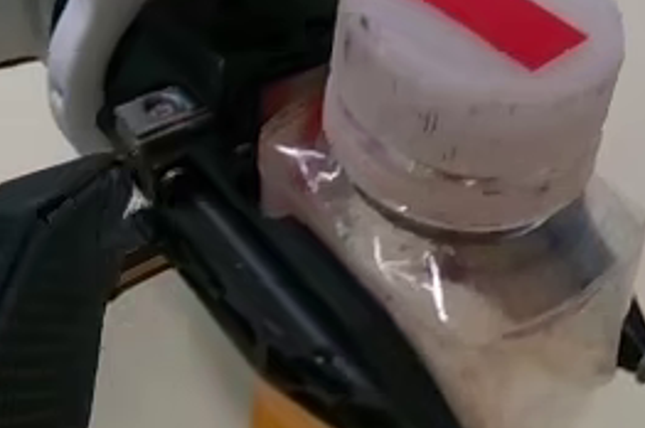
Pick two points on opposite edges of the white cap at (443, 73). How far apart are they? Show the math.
Actual span ≈ 3.7 cm
Opposite edges: (336, 45), (603, 115)
Span in the image = √((603 - 336)² + (115 - 45)²) = 276 px
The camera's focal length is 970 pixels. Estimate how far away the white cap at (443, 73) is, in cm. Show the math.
Distance from the camera = focal length · actual span / span in the image = 970 · 3.7 / 276 = 13.0 cm
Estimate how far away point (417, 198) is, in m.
0.13
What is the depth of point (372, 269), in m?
0.14
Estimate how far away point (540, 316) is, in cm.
13.6
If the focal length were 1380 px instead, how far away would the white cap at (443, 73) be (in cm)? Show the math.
Distance from the camera = focal length · actual span / span in the image = 1380 · 3.7 / 276 = 18.5 cm
